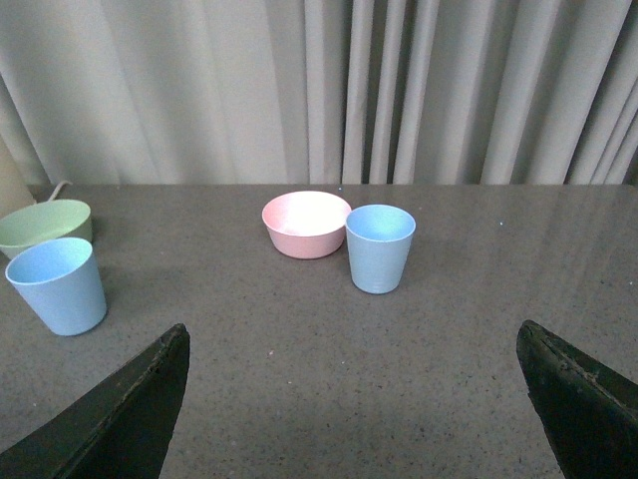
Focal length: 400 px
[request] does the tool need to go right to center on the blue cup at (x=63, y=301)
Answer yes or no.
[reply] no
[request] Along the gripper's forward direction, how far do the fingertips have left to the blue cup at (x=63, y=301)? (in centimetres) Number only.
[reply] 22.7
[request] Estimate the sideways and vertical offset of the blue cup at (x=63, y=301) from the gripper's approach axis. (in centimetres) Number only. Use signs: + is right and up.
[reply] (-25.8, -17.1)
